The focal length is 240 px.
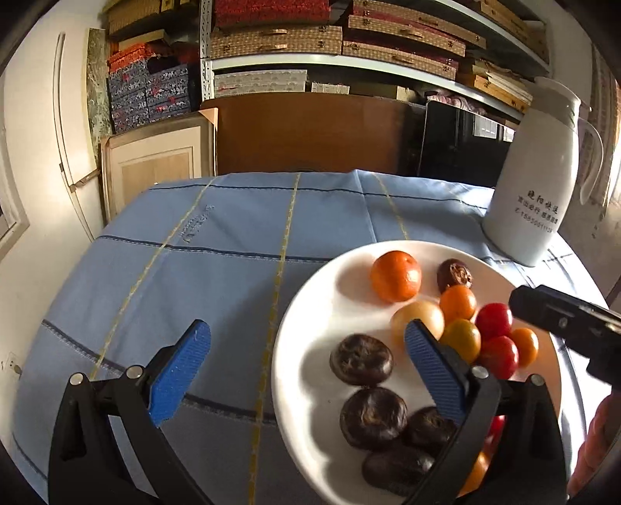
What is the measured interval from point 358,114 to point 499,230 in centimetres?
78.4

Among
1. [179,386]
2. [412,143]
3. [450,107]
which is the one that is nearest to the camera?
[179,386]

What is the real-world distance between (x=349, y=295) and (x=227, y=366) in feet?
0.382

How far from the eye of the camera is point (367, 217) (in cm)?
33.0

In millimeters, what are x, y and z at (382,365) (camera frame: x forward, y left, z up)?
(135, -47, -70)

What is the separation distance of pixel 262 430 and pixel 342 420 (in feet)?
0.181

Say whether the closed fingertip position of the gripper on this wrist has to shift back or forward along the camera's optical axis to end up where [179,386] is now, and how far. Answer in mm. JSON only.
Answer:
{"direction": "back", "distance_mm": 57}

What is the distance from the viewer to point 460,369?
0.066 metres

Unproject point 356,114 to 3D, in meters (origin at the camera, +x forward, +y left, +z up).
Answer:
(0.845, -0.204, 0.581)

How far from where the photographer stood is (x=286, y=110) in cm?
83.6

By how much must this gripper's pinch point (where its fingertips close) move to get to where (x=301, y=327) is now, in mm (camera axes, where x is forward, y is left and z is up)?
(29, 4, -14)

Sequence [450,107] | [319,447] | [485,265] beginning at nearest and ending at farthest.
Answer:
[319,447]
[485,265]
[450,107]

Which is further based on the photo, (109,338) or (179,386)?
(109,338)

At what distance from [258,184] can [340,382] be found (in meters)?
0.345

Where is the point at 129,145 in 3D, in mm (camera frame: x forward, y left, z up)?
(781, 818, 506)

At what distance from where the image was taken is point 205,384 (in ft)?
0.483

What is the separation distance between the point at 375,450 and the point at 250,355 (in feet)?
0.378

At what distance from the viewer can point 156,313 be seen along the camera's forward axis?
190 mm

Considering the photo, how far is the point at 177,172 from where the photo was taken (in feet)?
2.856

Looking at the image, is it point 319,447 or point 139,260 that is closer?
point 319,447

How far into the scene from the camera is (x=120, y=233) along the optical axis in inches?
10.96

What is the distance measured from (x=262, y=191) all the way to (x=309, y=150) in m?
0.647

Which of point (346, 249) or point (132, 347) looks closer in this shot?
point (132, 347)

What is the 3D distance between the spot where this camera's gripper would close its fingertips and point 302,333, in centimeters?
3.2

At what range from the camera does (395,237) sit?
298 millimetres

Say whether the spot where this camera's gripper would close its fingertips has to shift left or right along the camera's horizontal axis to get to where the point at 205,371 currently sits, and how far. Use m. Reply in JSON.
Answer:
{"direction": "left", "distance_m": 0.078}

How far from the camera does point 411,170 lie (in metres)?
0.969
